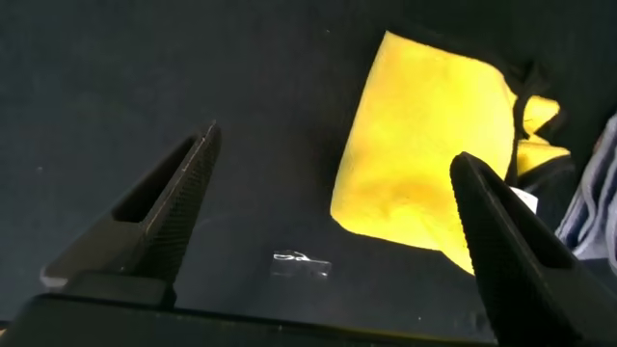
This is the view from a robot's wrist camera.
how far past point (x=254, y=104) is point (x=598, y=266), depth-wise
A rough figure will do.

Around 7 cm.

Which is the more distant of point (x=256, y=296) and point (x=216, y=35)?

Point (x=256, y=296).

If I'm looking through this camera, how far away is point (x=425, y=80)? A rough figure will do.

Around 21 cm.

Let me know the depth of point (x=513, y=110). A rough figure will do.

Around 24 cm.

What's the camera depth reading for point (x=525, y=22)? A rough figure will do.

Around 22 cm.

